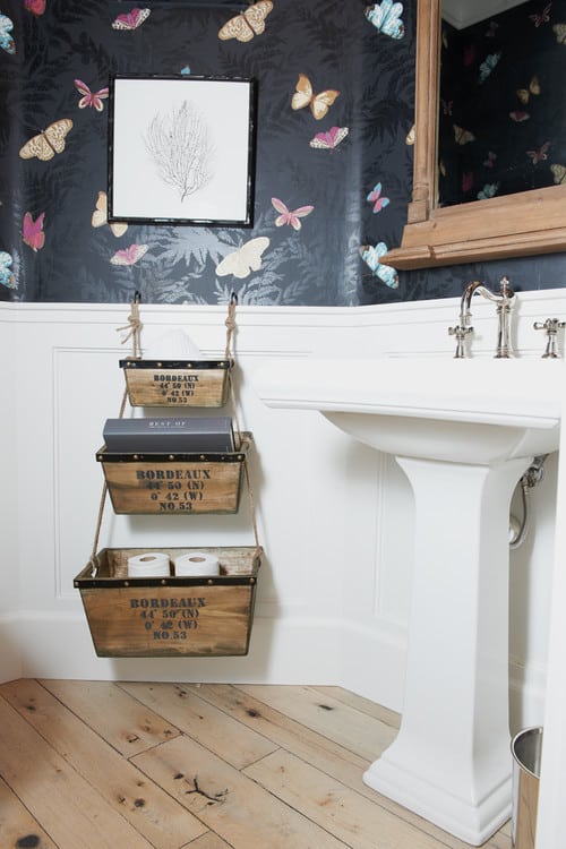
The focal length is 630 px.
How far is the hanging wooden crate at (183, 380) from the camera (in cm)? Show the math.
Edge pixels: (125, 383), (229, 384)
True size ~ 26.1 cm
Apparent size = sqrt((229 - 125)**2 + (384 - 383)**2) = 104 px
Distance = focal length * true size / apparent size = 630 * 26.1 / 104 = 158.1 cm
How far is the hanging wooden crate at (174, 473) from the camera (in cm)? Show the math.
Edge pixels: (95, 460), (252, 442)
True size ~ 38.3 cm
Apparent size = sqrt((252 - 95)**2 + (460 - 442)**2) = 158 px
Distance = focal length * true size / apparent size = 630 * 38.3 / 158 = 152.7 cm
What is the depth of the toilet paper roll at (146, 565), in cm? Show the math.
Edge pixels: (127, 565), (170, 564)
True size ~ 11.0 cm
Apparent size = sqrt((170 - 127)**2 + (565 - 564)**2) = 43 px
Distance = focal length * true size / apparent size = 630 * 11.0 / 43 = 161.2 cm
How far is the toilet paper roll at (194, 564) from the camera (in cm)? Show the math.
Edge pixels: (174, 565), (220, 565)
True size ~ 11.5 cm
Apparent size = 220 - 174 = 46 px
Distance = focal length * true size / apparent size = 630 * 11.5 / 46 = 157.5 cm
